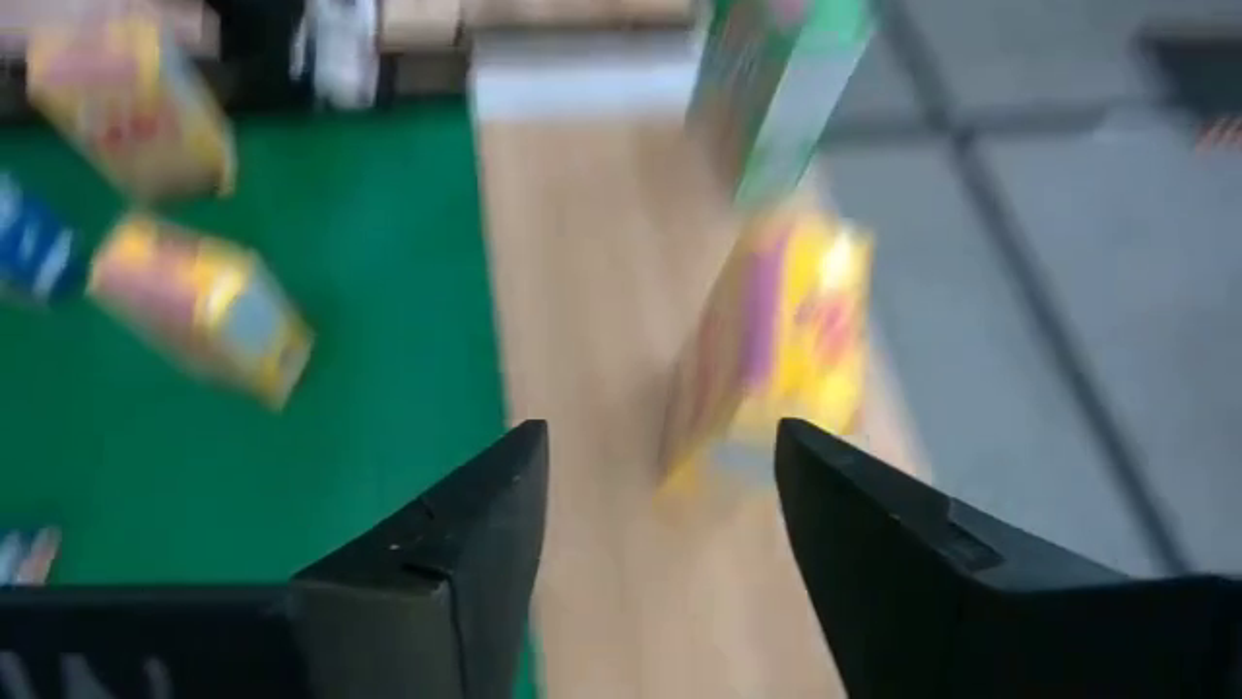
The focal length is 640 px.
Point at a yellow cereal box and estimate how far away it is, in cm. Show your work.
Location: (113, 84)
Endpoints: (80, 147), (190, 64)
Apparent size = √((190 − 80)² + (147 − 64)²) = 138 px
Real size ≈ 9.2 cm
Distance from the camera = focal length × real size ÷ apparent size = 640 × 9.2 ÷ 138 = 42.7 cm
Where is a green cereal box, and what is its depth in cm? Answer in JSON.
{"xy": [786, 45], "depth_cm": 26.8}
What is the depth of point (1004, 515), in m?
1.345
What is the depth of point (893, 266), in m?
1.591
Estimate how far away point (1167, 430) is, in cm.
148.2
